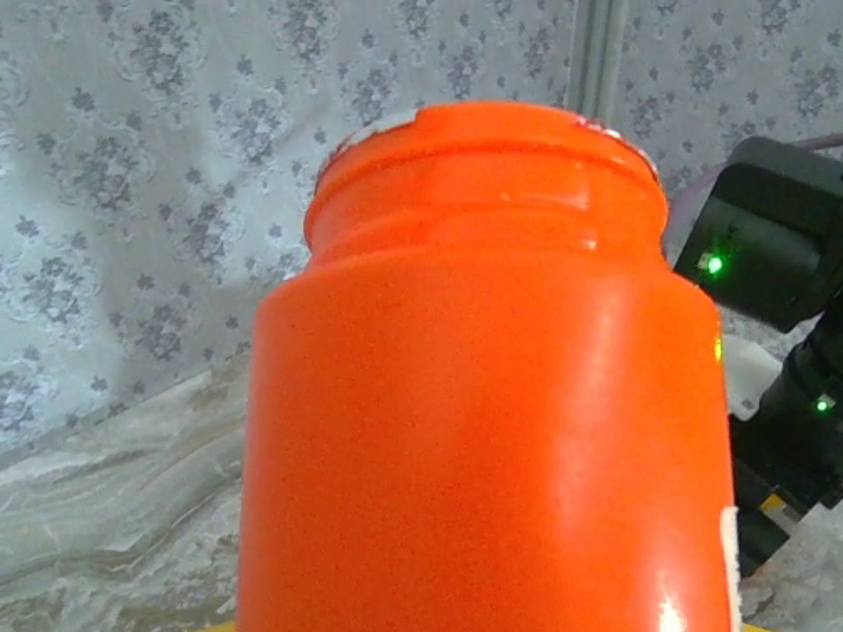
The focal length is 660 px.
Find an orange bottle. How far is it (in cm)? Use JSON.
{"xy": [486, 585], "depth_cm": 5.3}
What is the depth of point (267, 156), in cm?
52.0
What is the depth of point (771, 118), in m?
0.667
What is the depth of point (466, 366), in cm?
5.6
